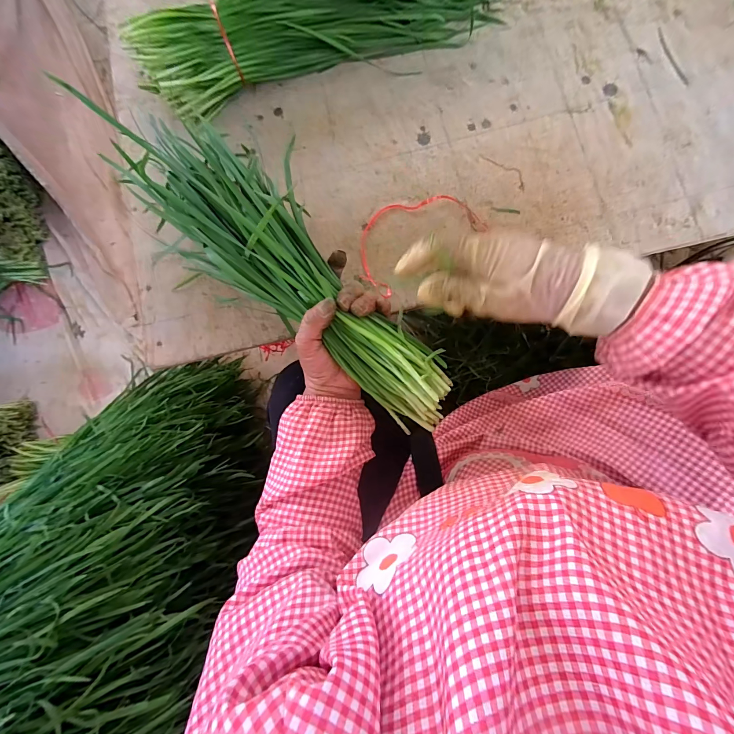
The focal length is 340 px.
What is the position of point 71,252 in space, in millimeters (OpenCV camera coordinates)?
(-774, -300, 881)

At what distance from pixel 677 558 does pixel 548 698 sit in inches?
4.03

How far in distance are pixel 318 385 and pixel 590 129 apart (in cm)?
46.4

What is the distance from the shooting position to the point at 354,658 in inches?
5.90

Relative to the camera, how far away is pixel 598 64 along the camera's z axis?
0.432 metres

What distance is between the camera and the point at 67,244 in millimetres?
885

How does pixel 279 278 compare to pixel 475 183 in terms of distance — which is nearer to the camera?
pixel 279 278

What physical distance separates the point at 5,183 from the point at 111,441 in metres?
0.753

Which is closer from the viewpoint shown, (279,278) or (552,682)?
(552,682)

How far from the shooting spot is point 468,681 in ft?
0.451

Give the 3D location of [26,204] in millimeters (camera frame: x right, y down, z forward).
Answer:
(-886, -423, 875)

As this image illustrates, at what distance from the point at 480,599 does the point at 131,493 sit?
55.3cm

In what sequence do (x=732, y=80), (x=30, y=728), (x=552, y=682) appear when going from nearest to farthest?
(x=552, y=682)
(x=30, y=728)
(x=732, y=80)

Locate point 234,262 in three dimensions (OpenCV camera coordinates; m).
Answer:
(-0.122, -0.096, 0.310)

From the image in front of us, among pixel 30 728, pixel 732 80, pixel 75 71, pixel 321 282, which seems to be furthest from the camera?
pixel 75 71

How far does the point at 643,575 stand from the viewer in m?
0.173

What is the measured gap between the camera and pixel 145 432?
62.7 centimetres

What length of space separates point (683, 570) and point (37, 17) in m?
1.611

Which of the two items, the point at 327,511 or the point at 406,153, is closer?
the point at 327,511

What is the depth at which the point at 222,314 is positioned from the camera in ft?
1.440

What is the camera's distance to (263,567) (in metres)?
0.289

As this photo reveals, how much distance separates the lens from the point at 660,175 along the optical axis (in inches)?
15.94

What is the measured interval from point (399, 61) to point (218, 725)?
659mm
